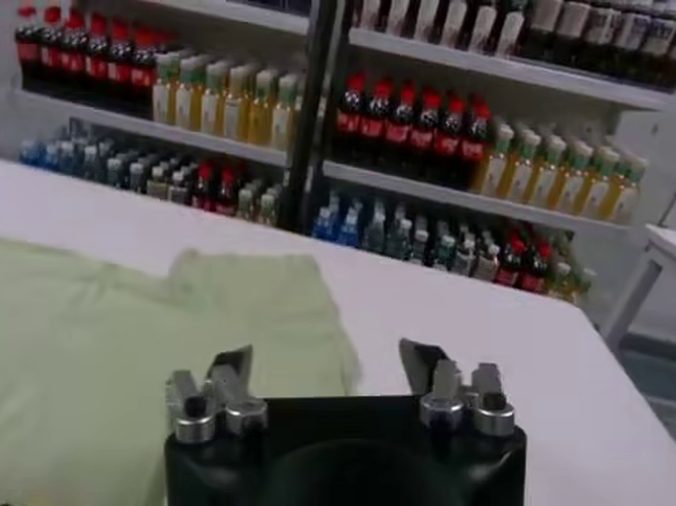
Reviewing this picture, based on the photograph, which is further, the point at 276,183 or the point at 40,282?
the point at 276,183

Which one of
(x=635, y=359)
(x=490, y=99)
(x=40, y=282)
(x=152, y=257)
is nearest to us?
(x=40, y=282)

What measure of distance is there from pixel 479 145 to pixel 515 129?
132mm

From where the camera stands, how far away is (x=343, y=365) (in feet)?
1.342

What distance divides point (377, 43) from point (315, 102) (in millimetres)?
228

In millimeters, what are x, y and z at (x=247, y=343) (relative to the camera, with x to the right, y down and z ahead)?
(-83, 82, 409)

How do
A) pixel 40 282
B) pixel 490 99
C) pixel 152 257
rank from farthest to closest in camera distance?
1. pixel 490 99
2. pixel 152 257
3. pixel 40 282

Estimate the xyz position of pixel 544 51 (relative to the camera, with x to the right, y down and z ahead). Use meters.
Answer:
(0.540, -0.528, 1.219)

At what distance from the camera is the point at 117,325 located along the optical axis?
392 mm

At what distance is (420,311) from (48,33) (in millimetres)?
1395

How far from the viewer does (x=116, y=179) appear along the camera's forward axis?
1415 mm

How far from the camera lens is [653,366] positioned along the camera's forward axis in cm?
215.8

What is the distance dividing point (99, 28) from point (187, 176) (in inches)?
19.37

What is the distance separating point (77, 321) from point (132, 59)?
1.158m

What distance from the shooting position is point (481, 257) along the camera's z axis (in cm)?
137.0

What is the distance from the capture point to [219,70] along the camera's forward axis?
1296mm

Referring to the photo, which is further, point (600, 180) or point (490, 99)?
point (490, 99)

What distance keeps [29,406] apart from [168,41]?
1366 mm

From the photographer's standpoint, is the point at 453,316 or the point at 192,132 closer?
the point at 453,316

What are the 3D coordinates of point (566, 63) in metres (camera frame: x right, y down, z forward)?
(0.601, -0.498, 1.228)

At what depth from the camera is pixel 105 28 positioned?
1328mm

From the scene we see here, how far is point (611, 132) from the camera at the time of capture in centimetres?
154.1

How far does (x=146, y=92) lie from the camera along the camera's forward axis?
4.370 feet
